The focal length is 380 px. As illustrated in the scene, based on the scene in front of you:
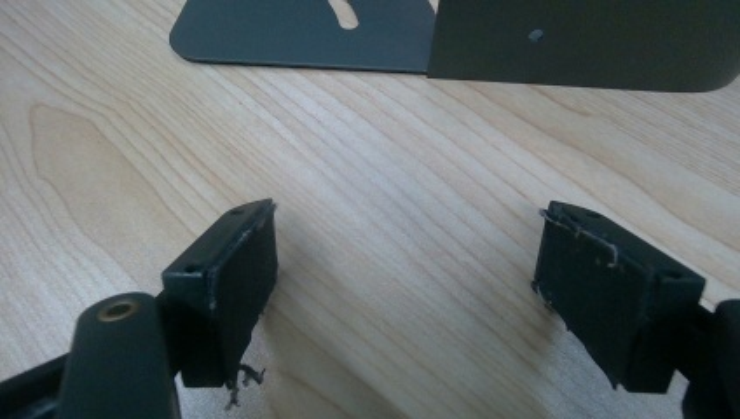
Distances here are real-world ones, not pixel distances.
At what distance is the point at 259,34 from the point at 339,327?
0.119 m

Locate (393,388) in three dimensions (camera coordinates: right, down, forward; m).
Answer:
(0.006, 0.043, 0.091)

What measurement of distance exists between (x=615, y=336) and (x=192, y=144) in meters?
0.126

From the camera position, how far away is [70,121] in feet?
0.432

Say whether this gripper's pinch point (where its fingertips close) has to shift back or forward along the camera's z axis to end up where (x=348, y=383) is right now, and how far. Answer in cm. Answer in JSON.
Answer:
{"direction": "back", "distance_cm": 2.1}

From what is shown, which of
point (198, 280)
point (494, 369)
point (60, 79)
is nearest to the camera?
point (198, 280)

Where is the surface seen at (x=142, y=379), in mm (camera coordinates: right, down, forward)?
(-29, 22, 48)

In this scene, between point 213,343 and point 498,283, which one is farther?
point 498,283

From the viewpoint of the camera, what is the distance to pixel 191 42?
0.148 m

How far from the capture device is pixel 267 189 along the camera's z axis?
118 millimetres

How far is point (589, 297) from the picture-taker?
71 millimetres

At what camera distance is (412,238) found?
0.109 metres

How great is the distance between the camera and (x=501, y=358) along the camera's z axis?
0.308 ft

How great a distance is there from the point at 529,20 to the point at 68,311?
0.515 feet

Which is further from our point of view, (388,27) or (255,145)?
(388,27)

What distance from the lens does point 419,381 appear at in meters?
0.091

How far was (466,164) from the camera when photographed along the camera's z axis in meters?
0.122

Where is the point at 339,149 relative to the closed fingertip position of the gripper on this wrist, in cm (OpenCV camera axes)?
(-1.9, -2.6, 1.2)

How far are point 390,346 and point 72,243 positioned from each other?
0.314 feet

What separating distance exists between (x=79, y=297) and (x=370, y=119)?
100 mm

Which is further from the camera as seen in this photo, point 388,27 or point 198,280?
point 388,27

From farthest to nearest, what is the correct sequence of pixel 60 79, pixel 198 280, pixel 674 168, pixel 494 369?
pixel 60 79 > pixel 674 168 > pixel 494 369 > pixel 198 280

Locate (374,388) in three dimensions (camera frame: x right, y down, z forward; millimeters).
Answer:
(1, 43, 91)

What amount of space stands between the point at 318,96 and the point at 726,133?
14.0 centimetres

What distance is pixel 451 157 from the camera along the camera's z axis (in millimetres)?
123

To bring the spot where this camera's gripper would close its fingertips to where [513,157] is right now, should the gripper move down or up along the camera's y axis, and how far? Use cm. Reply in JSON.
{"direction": "up", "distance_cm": 2.3}

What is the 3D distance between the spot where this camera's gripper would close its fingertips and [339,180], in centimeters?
2.5
